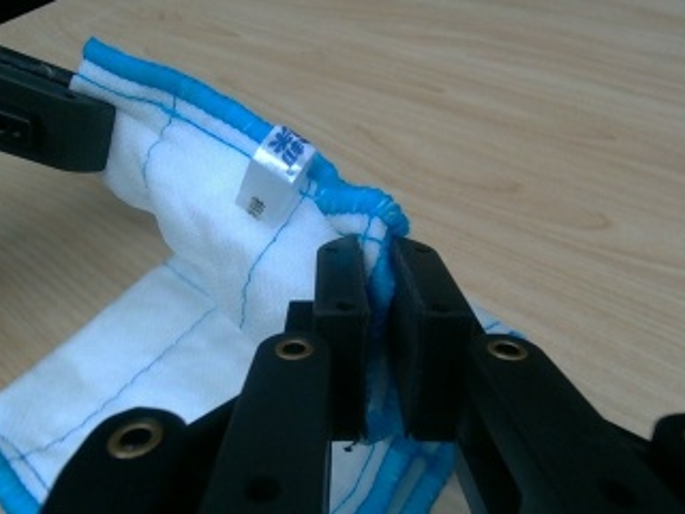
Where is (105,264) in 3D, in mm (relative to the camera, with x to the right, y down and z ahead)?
(-112, 4, 216)

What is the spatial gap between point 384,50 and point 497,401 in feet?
1.026

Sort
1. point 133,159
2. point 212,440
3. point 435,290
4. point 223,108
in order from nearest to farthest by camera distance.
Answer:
point 212,440 < point 435,290 < point 223,108 < point 133,159

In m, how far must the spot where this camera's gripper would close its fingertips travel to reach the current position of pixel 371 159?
0.150

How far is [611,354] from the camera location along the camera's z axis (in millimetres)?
169

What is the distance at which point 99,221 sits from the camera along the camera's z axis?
0.771 feet

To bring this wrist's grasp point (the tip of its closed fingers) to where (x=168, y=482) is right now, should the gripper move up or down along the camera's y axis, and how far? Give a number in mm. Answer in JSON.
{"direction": "down", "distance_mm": 18}

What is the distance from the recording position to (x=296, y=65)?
0.324 metres

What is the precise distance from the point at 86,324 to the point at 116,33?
306 mm

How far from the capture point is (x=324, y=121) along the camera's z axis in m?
0.278

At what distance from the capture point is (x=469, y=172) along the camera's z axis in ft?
0.780

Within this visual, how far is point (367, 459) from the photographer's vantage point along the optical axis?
129 millimetres

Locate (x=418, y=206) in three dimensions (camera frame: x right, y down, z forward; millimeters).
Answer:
(36, -24, 224)

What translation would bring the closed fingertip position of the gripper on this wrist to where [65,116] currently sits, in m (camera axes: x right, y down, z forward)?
(-0.085, -0.047, 0.018)

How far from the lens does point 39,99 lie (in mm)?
127

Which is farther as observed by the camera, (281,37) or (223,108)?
(281,37)

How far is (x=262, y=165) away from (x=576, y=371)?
134 millimetres

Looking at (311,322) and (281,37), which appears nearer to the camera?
(311,322)

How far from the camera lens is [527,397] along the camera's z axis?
0.203 ft

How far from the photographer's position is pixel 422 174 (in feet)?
0.786

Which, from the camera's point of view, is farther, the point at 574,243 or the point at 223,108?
the point at 574,243

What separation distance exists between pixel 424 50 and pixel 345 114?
0.090 m

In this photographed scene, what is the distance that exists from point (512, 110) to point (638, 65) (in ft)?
0.306

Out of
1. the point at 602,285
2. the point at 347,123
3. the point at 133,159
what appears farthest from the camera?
the point at 347,123

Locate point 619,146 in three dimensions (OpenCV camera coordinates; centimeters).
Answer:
(14.2, -5.6, 24.2)

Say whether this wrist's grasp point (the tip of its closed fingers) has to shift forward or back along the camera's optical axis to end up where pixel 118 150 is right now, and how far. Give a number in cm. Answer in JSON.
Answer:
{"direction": "forward", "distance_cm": 2.7}

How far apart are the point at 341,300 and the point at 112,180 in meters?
0.108
